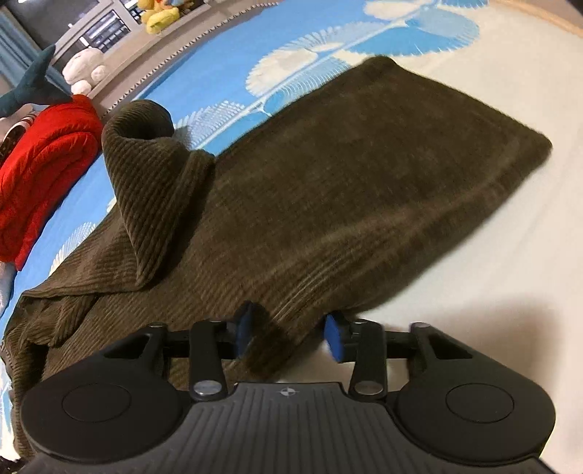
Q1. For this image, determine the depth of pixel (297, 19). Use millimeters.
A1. Estimated at 484 mm.

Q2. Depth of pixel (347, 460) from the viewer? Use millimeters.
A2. That's 36 mm.

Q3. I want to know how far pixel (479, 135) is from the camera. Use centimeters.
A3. 16.3 cm or so.

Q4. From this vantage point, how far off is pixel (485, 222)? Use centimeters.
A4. The depth is 14.1 cm.

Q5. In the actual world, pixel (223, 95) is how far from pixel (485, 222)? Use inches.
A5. It's about 16.0 in.

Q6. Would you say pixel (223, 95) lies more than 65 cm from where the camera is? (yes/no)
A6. no

